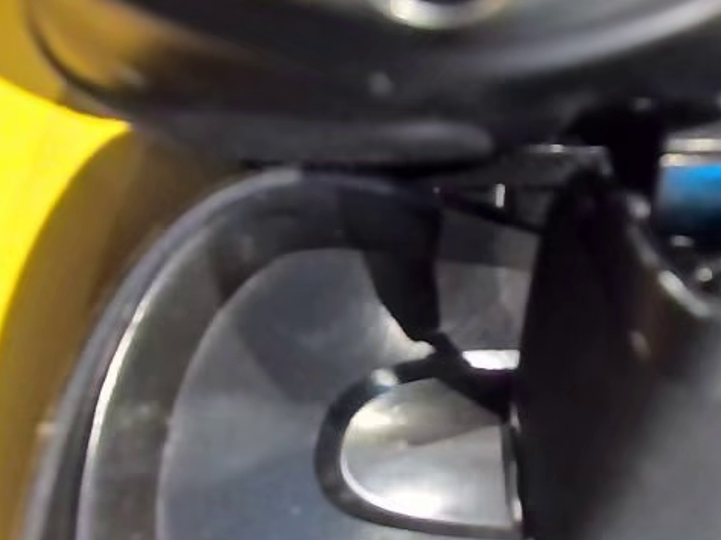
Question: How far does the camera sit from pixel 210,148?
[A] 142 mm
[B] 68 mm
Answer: B

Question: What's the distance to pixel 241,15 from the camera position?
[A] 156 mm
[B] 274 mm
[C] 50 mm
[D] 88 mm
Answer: C

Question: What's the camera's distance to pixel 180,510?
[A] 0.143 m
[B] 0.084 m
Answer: B

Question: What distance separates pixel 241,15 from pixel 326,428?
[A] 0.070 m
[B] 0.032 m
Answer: A

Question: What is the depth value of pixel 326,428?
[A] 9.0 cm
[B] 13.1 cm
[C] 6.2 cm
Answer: A

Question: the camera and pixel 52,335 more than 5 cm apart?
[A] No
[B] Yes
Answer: B

